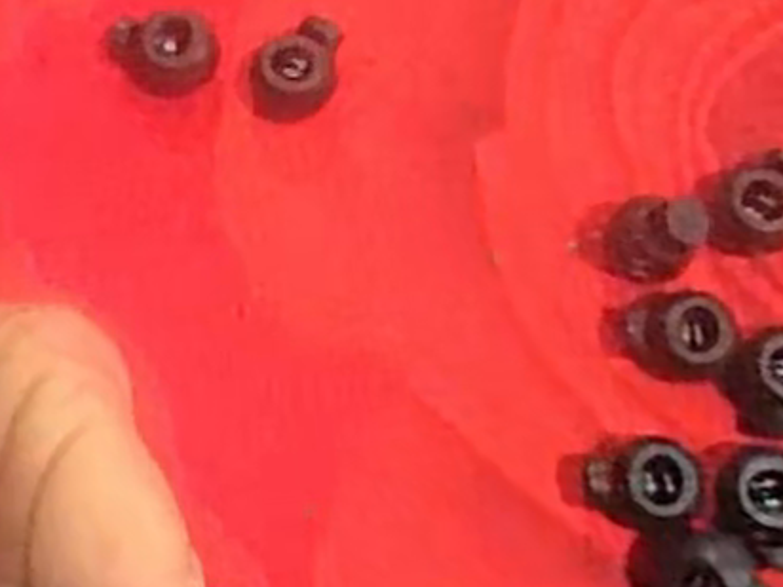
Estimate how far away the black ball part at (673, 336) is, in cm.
25.0
